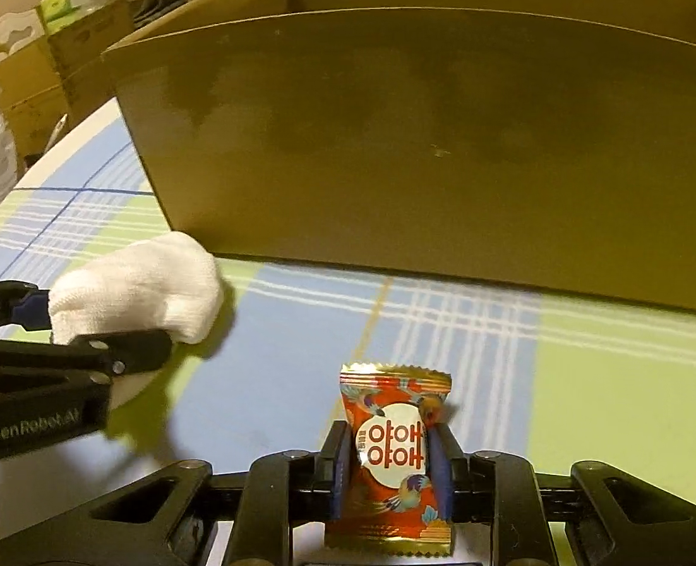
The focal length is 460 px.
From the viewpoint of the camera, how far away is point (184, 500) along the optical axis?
72 millimetres

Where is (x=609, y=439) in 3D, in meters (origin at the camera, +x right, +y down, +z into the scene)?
(0.099, 0.059, 0.153)

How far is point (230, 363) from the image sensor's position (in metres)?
0.204

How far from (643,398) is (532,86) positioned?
0.130m

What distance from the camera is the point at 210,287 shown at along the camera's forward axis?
202 mm

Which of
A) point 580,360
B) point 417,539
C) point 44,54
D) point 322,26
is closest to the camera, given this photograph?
point 417,539

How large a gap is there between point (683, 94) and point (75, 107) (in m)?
1.197

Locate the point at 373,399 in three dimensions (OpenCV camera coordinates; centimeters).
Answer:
(0.7, 3.1, 12.2)

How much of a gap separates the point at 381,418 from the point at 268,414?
0.258 feet

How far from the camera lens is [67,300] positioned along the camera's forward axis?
0.165m

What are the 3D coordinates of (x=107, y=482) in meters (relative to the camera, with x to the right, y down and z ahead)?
(-0.103, 0.081, 0.167)

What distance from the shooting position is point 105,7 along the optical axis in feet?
3.243

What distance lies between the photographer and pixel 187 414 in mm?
188

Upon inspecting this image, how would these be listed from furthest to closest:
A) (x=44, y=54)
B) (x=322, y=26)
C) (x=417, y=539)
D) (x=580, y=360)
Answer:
(x=44, y=54) → (x=580, y=360) → (x=322, y=26) → (x=417, y=539)

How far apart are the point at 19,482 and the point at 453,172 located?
23.8 centimetres

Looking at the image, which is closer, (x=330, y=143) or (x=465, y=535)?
(x=465, y=535)

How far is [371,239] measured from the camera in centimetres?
21.7

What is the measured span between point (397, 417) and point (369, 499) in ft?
0.074

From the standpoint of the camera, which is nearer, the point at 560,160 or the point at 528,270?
the point at 560,160

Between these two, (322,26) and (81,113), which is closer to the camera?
(322,26)

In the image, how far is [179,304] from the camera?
7.59 inches

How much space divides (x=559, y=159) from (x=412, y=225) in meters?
0.071

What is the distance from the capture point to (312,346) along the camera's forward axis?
8.08 inches
